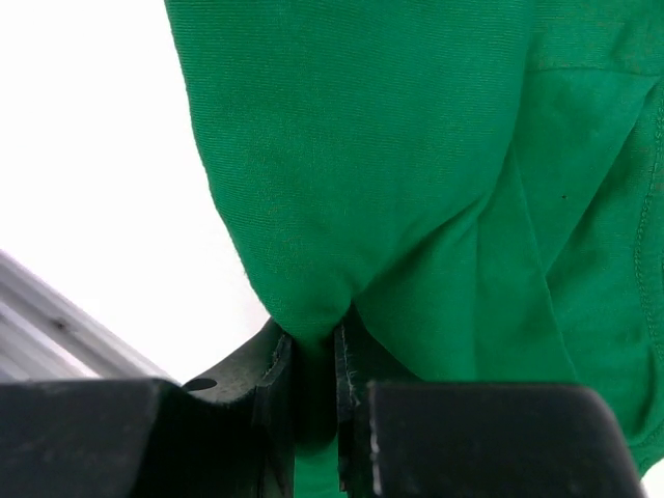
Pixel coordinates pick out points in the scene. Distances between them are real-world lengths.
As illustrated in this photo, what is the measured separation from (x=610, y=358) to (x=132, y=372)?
0.247 m

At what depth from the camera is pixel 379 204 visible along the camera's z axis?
0.379ft

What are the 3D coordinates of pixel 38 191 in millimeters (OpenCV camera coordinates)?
(-158, -32, 217)

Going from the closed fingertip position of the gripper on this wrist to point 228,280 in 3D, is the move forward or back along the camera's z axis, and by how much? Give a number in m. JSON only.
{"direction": "forward", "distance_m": 0.053}

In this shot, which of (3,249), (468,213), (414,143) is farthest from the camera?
(3,249)

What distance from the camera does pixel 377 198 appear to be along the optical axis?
0.375ft

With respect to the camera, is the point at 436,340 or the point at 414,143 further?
the point at 436,340

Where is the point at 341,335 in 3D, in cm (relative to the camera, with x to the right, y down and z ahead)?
(0.2, 2.1, 10.2)

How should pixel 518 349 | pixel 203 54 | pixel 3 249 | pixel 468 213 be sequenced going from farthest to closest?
pixel 3 249 > pixel 518 349 > pixel 468 213 > pixel 203 54

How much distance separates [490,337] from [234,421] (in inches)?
5.21

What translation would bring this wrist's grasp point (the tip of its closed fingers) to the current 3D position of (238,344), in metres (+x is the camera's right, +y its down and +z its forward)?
(-0.045, 0.029, 0.066)

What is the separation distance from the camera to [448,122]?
115 mm

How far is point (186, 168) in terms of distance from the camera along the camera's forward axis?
18.7 cm

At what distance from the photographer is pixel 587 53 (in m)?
0.124

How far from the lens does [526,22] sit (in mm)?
113

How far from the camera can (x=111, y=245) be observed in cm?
21.5

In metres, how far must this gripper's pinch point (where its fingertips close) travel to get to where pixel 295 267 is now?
0.046

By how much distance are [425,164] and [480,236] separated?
0.138 ft

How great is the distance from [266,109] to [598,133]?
10.7cm

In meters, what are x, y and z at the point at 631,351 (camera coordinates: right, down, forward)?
(0.113, 0.038, 0.154)

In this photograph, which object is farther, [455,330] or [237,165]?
[455,330]

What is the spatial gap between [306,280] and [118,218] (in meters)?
0.145

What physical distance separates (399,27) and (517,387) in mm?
94

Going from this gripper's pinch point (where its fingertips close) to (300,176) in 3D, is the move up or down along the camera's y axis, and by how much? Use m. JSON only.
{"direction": "up", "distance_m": 0.038}

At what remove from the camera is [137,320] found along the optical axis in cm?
22.9

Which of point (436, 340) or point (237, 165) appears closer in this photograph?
point (237, 165)

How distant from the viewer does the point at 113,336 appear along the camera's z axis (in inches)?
9.40
